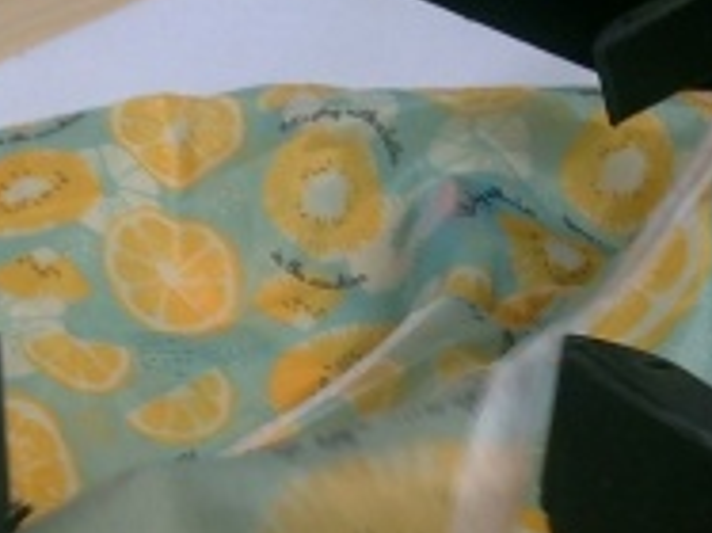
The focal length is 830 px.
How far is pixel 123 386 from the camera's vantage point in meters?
0.228

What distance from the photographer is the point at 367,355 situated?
260 millimetres

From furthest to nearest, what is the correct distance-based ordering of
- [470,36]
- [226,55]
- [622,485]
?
[470,36]
[226,55]
[622,485]

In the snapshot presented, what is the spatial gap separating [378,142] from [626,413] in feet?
0.744

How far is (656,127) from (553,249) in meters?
0.074

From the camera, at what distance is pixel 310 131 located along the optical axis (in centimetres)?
30.1

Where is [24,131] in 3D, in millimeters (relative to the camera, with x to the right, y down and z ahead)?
(-121, -50, 292)

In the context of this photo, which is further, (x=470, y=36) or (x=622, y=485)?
(x=470, y=36)

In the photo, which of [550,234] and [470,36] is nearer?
[550,234]

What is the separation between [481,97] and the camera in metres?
0.330

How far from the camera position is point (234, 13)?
0.420 meters

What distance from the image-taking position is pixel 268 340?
0.258 m

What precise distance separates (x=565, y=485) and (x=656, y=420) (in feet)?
0.054

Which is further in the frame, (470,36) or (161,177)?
(470,36)

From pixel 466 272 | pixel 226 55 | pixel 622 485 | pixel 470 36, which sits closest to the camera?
pixel 622 485

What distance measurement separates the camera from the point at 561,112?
12.85 inches

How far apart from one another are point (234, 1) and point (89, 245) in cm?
21.7

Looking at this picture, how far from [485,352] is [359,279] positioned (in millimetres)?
53

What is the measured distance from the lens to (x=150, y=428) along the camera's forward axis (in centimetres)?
22.1

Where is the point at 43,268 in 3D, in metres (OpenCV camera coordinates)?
(-0.095, 0.000, 0.241)

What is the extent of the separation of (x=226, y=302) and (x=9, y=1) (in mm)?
274

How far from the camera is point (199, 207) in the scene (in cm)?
28.6

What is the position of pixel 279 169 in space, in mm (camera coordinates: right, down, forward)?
(-27, -33, 291)
